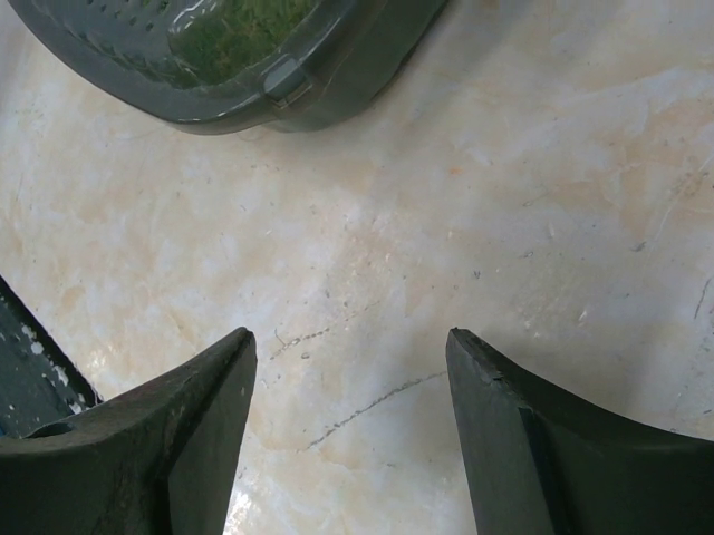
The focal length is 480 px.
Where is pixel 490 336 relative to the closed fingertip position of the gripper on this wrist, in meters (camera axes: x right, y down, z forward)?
(0.046, 0.002, 0.014)

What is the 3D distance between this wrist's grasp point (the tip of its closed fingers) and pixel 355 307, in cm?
4.2

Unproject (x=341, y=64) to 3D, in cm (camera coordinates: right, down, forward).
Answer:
(-0.4, -5.9, 14.1)

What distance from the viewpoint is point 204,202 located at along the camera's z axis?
23.9cm

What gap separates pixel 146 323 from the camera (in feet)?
0.820

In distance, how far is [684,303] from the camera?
0.136 meters

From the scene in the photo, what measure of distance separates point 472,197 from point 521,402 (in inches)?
3.91

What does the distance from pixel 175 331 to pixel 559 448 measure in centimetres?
20.7

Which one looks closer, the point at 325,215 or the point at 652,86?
the point at 652,86

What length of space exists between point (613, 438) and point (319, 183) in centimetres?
16.2

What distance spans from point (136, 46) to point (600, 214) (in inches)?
6.26

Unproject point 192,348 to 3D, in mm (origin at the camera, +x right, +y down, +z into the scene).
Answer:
(-79, 39, 231)

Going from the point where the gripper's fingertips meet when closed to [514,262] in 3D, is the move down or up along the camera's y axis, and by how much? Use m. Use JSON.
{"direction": "up", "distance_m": 0.023}

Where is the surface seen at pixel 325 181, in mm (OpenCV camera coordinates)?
(-13, -37, 205)

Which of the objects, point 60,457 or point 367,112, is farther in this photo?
point 367,112

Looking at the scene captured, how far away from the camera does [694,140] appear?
140 mm

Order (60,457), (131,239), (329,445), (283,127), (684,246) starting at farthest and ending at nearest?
(131,239) → (283,127) → (329,445) → (684,246) → (60,457)

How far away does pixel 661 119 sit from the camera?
0.475ft

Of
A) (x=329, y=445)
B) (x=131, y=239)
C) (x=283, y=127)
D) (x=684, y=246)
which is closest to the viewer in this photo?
(x=684, y=246)

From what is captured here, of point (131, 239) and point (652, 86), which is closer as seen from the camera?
point (652, 86)

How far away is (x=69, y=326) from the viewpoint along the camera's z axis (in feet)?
0.930

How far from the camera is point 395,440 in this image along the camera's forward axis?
175 millimetres

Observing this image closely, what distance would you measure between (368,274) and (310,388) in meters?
0.052

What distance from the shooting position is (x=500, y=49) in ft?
0.568

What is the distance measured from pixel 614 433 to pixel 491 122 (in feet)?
0.420

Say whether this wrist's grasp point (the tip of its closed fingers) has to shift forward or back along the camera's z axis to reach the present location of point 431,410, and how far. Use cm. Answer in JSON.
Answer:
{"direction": "forward", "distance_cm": 2.1}

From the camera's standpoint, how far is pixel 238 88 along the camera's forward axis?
146 millimetres
